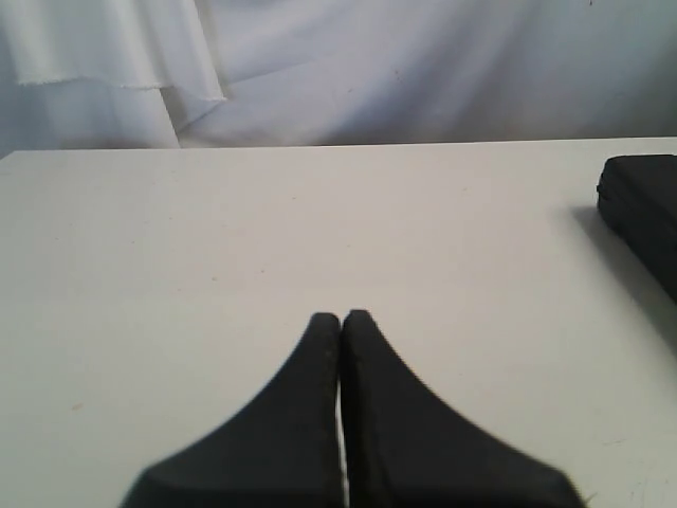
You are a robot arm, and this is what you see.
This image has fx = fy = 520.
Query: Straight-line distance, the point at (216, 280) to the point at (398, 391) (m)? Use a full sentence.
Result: Going straight from the point at (216, 280) to the point at (398, 391) covers 0.390m.
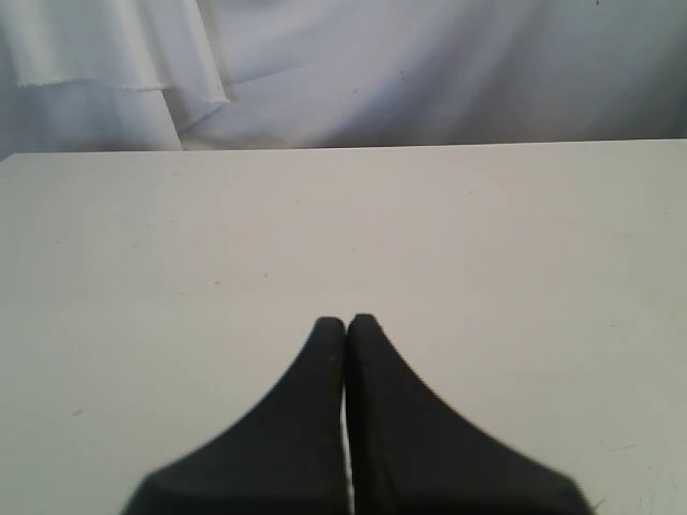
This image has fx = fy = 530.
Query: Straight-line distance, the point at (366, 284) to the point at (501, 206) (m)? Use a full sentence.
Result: Going straight from the point at (366, 284) to the point at (501, 206) covers 0.185m.
